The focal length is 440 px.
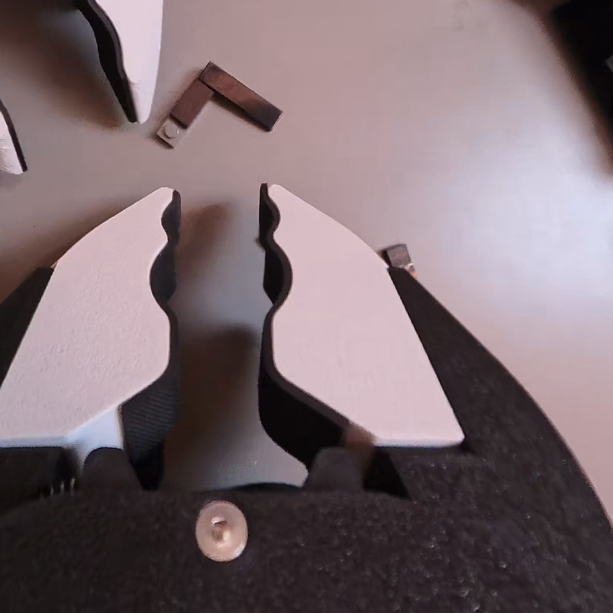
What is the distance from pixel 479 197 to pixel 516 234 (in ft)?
0.059

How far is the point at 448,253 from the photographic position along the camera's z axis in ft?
0.556

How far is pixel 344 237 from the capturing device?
0.349ft

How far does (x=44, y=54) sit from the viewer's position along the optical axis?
0.132 meters

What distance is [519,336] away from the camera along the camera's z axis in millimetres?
177

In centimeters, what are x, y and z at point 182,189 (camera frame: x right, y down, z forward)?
(-4.5, -4.3, 14.9)

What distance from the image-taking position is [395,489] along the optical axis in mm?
68

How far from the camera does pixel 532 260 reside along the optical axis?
175 millimetres

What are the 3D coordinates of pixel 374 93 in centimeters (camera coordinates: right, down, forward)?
(2.4, -8.0, 15.7)

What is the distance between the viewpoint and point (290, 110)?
15.2 cm

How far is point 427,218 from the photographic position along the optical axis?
6.56 inches

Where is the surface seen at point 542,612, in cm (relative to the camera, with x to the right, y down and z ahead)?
(2.2, 2.8, 5.6)

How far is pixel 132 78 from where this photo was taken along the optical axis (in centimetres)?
11.4
